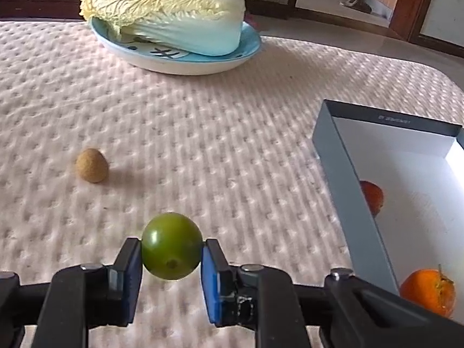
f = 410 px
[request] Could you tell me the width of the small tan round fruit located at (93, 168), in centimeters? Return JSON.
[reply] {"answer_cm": 2.3}
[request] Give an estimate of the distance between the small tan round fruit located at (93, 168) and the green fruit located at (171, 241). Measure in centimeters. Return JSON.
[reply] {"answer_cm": 14.5}
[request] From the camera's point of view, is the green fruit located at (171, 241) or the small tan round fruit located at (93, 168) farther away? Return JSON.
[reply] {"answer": "small tan round fruit"}
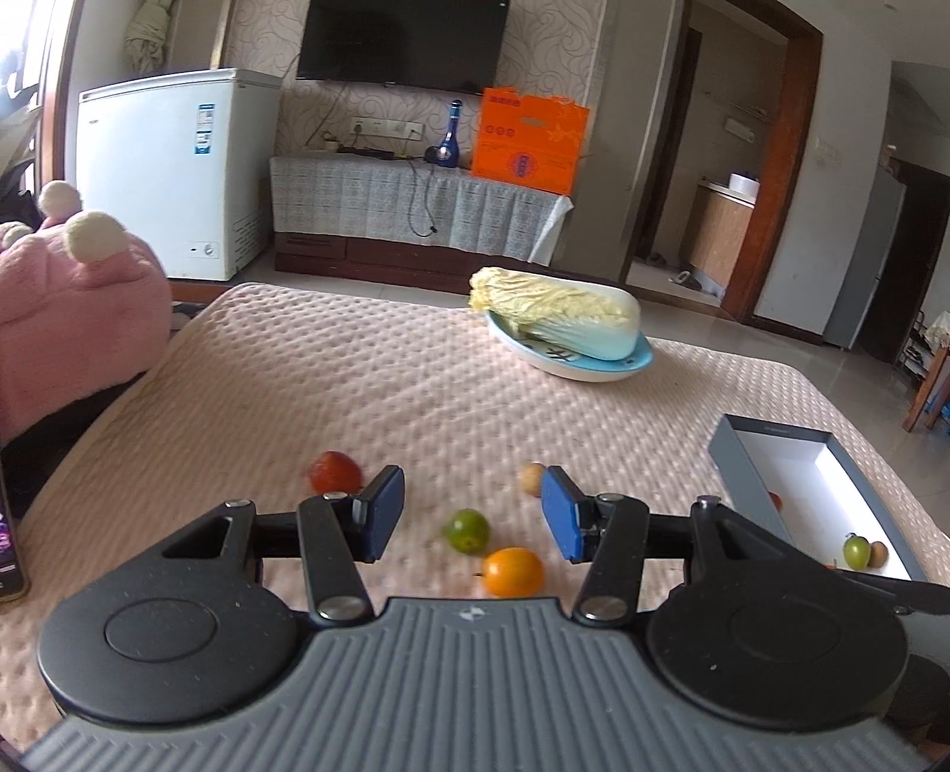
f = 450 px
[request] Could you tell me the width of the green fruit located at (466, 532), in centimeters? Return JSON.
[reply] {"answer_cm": 2.6}
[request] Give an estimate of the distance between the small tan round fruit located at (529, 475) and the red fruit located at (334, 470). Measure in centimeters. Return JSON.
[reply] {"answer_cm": 13.3}
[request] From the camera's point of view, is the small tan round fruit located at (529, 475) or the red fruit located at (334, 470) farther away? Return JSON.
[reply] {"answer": "small tan round fruit"}
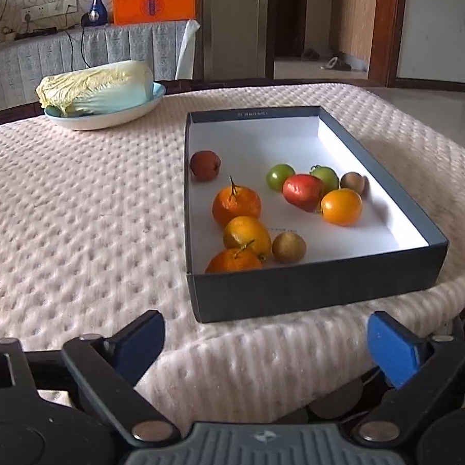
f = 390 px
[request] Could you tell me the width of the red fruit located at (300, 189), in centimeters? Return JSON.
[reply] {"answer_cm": 3.4}
